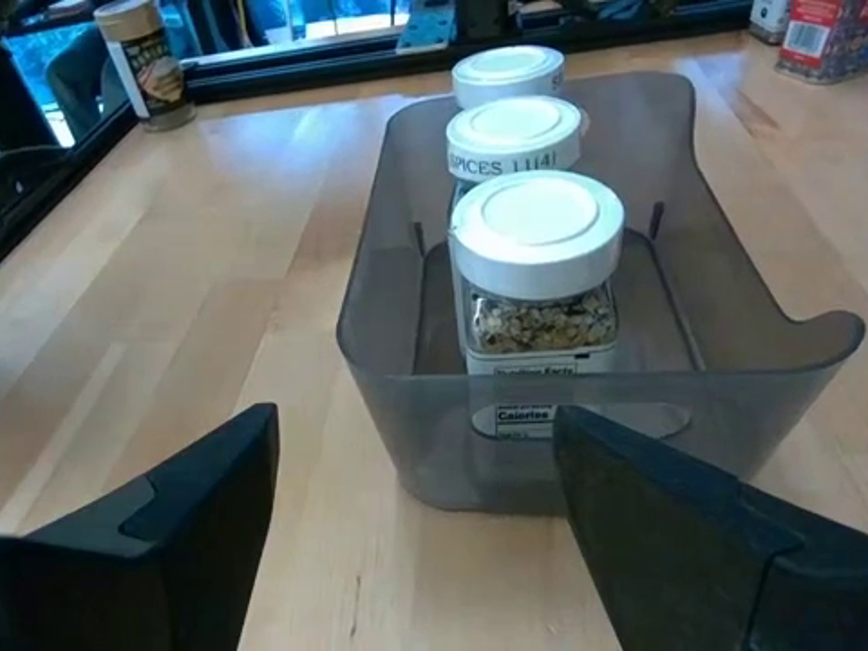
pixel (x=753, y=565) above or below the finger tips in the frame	below
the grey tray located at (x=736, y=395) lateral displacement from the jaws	right by 88 mm
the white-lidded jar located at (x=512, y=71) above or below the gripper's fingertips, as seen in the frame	above
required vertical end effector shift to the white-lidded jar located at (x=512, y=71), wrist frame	up by 74 mm
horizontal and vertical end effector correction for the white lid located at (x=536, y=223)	right by 39 mm; up by 30 mm
